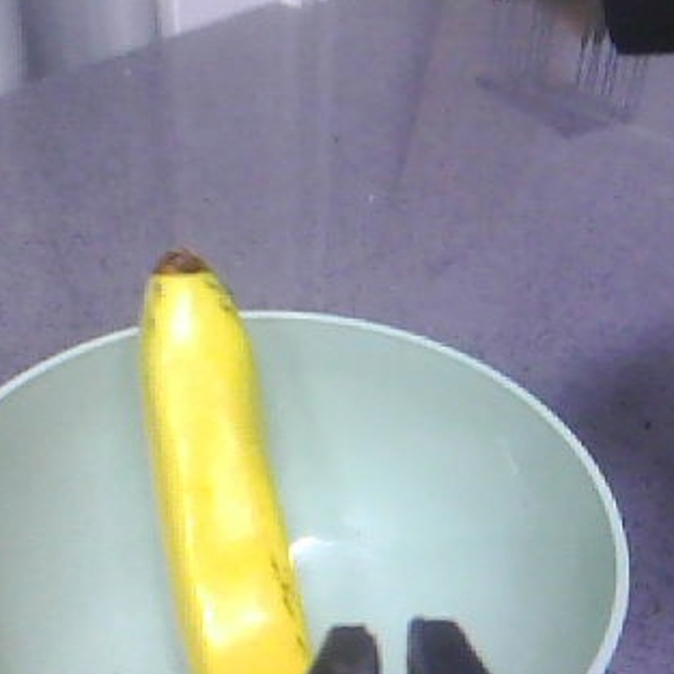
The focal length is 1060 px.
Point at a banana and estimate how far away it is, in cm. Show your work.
Location: (240, 608)
Opposite edges: (161, 518), (277, 496)
Size in the image = √((277 − 161)² + (518 − 496)²) = 118 px
Physical size ≈ 3.7 cm
Distance = focal length × physical size / size in the image = 1060 × 3.7 / 118 = 33.2 cm
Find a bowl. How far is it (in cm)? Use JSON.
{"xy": [440, 496], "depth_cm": 37.8}
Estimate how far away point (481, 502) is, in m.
0.366
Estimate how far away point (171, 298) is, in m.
0.340
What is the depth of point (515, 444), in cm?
35.0
